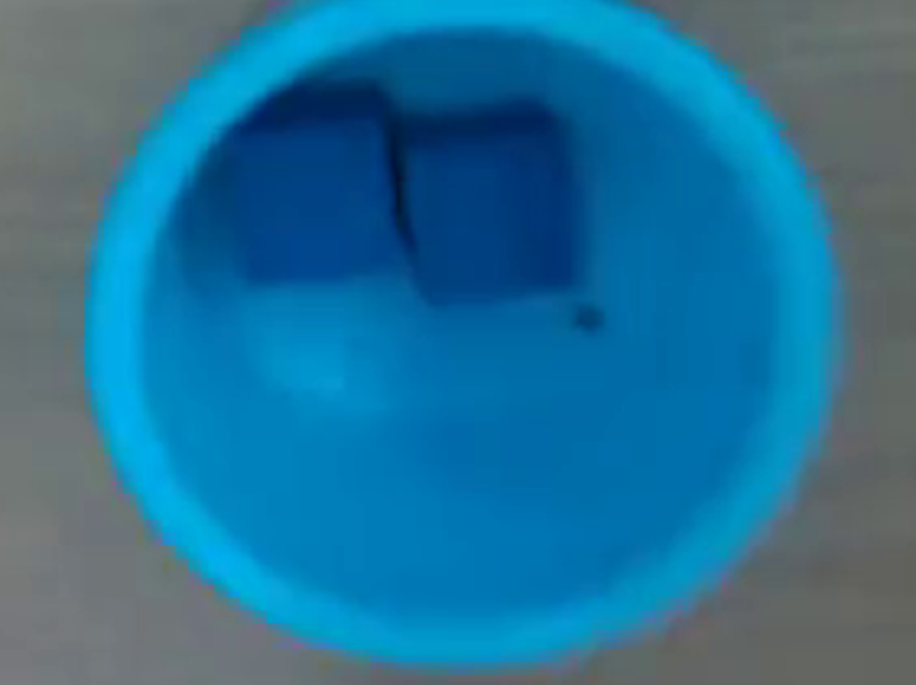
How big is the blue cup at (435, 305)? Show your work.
Actual size: about 9.9 cm
Edge pixels: (137, 156), (793, 485)
Size in the image = sqrt((793 - 137)^2 + (485 - 156)^2) = 734 px
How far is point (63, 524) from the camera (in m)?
0.359
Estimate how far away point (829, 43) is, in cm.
32.4
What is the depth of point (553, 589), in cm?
28.6
